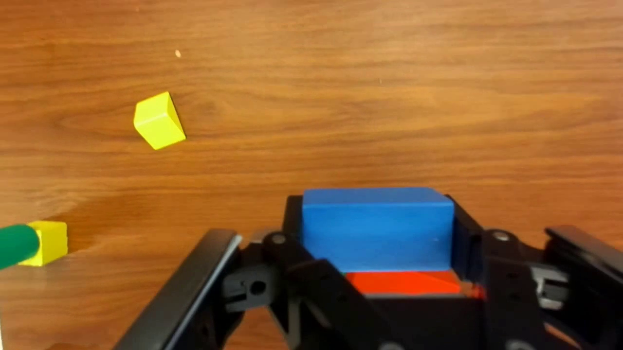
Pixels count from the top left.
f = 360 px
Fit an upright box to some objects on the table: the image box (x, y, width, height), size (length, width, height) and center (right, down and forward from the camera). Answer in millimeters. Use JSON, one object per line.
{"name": "yellow block", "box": [134, 92, 52, 57], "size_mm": [41, 33, 23], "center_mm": [-125, -45, 296]}

